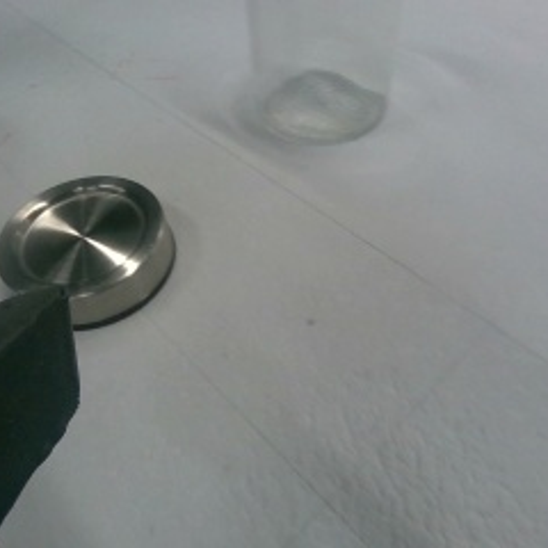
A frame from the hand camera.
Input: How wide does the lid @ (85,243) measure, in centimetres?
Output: 6.7 centimetres
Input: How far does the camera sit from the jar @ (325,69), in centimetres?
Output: 24.5 centimetres
